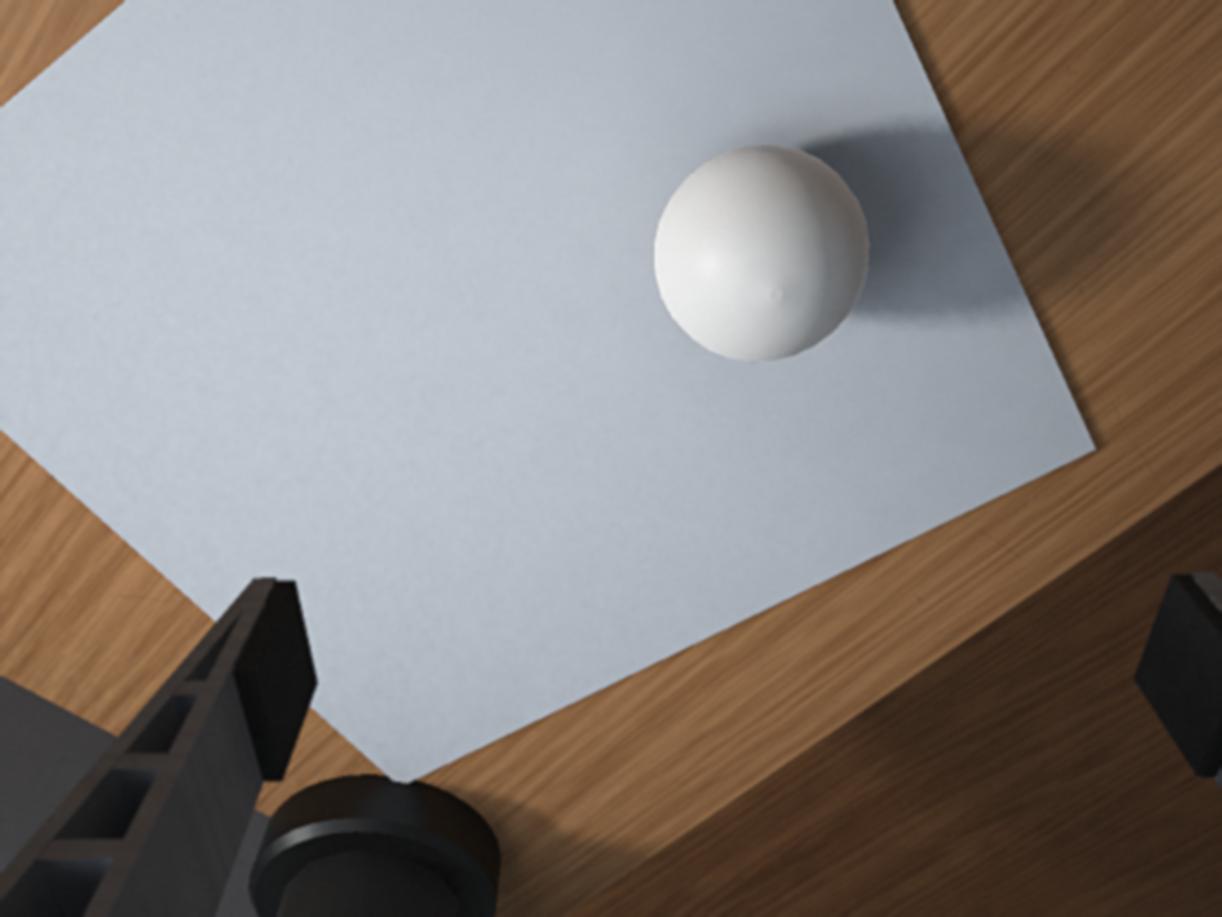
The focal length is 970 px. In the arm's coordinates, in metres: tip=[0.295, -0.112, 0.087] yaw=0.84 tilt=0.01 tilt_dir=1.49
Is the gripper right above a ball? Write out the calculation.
Ball: at (762, 253)
Where the gripper would land: (673, 301)
Gap right in the picture ≈ 0.018 m
Gap up in the picture ≈ 0.015 m
Picture right, in the arm's axes = (cos(yaw), sin(yaw)) = (cos(0.84), sin(0.84)) = (0.667, 0.745)
Picture up, in the arm's axes = (-sin(yaw), cos(yaw)) = (-0.745, 0.667)
Move = gap right · picture right + gap up · picture up = 0.018 · (0.667, 0.745) + 0.015 · (-0.745, 0.667) = (0.001, 0.023) m
Goal = tip + move = (0.295, -0.112) + (0.001, 0.023) = (0.296, -0.089) m
Length of the move = √(0.001² + 0.023²) = 0.023 m
Lined up (within 0.02 m)? 0.023 ≥ 0.02, so no
